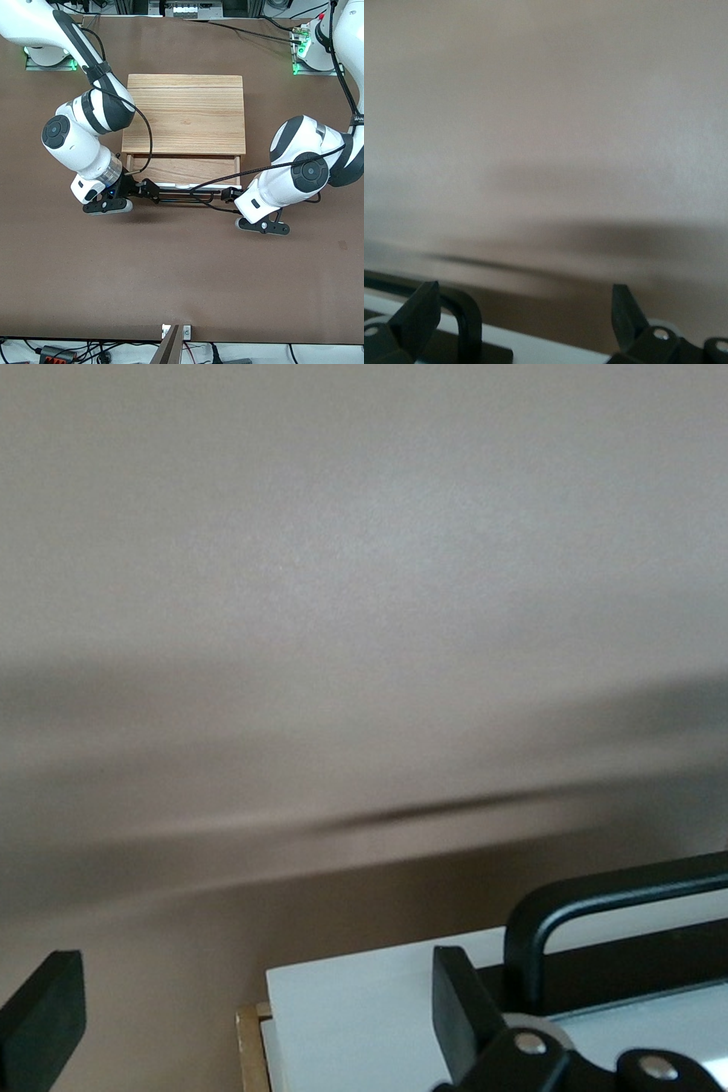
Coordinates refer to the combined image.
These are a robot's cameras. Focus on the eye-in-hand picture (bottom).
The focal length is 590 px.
finger alignment to the handle at <629, 898>: right by 12.3 cm and up by 0.4 cm
end effector advance needed to reach the handle at <629, 898>: 3.6 cm
